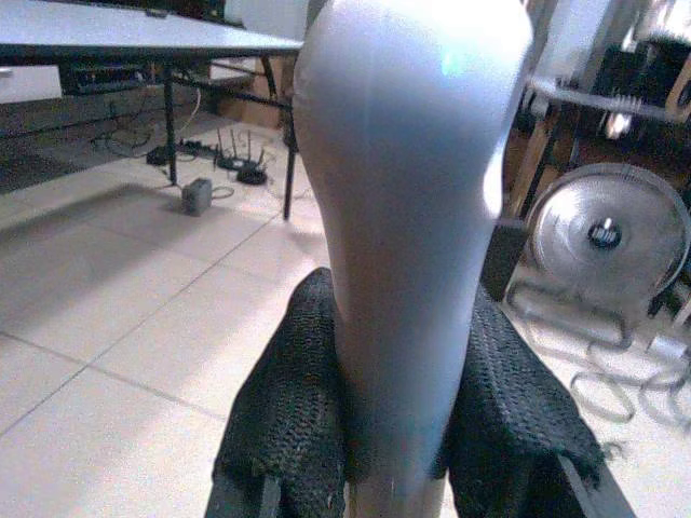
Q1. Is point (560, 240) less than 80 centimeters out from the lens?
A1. No

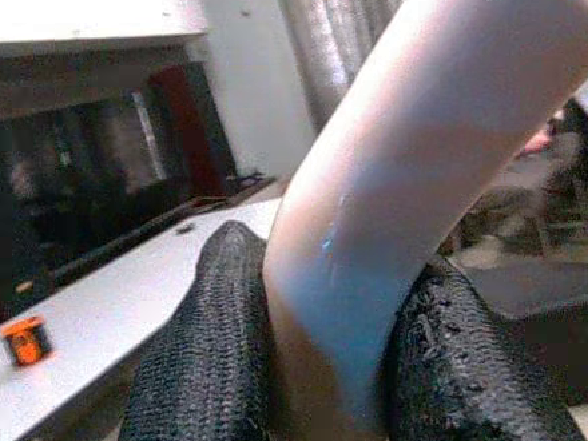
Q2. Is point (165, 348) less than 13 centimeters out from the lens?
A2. Yes

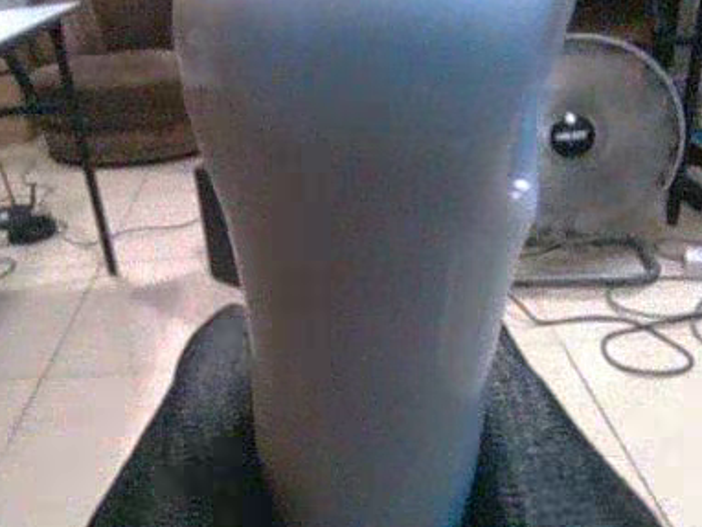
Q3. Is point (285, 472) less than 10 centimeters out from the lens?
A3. Yes

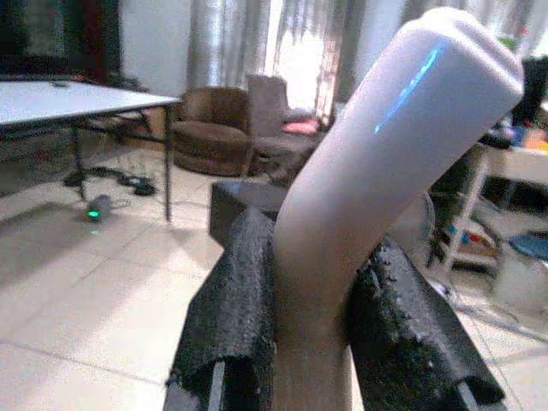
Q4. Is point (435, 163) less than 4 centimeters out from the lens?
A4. No

